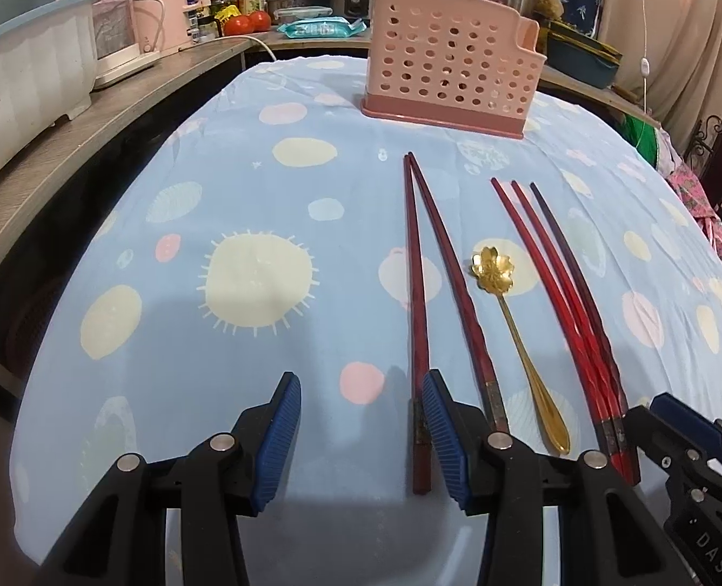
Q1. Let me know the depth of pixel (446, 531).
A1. 10.3 cm

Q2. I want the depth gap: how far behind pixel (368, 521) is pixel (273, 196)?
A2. 11.2 cm

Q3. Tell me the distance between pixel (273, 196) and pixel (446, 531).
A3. 21.8 cm

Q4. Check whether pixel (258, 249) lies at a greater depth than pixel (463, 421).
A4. yes

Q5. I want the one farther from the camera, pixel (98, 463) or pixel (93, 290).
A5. pixel (93, 290)

